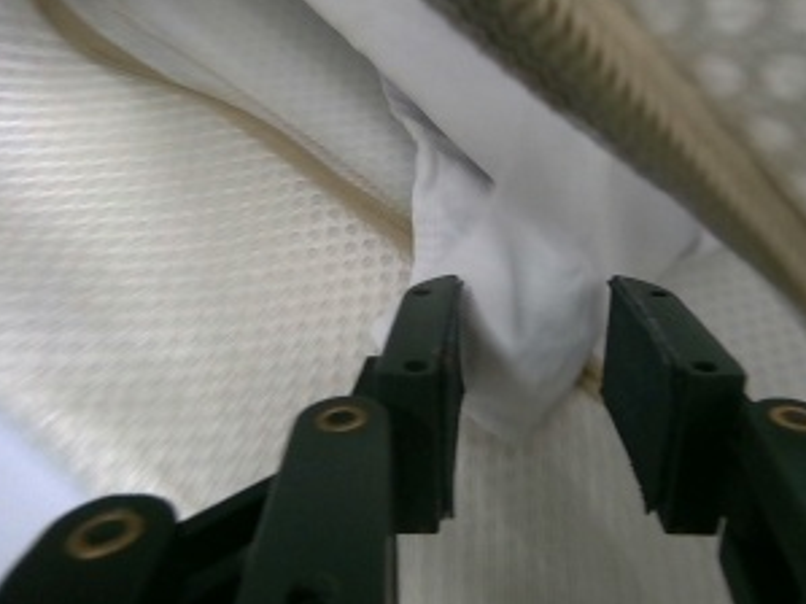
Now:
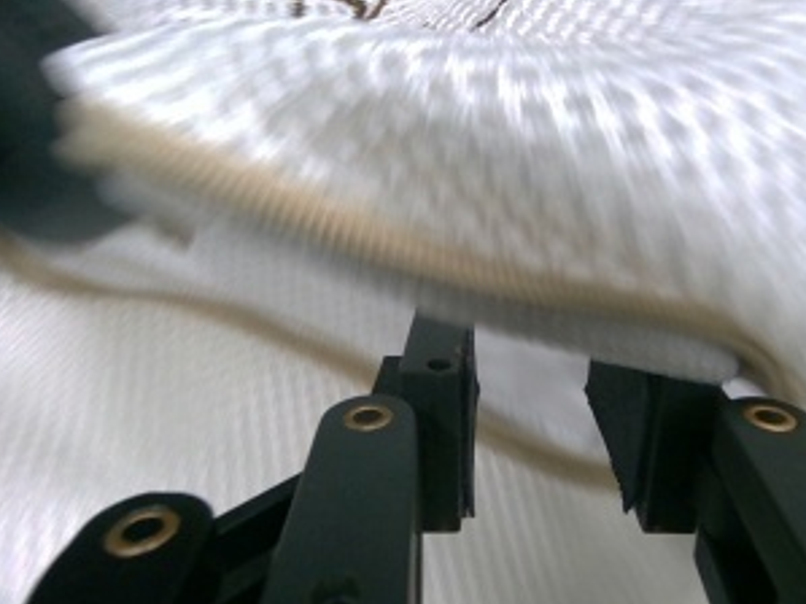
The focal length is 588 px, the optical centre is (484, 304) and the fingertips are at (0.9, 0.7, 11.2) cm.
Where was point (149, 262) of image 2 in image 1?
[203, 56]
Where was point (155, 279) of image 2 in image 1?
[206, 71]
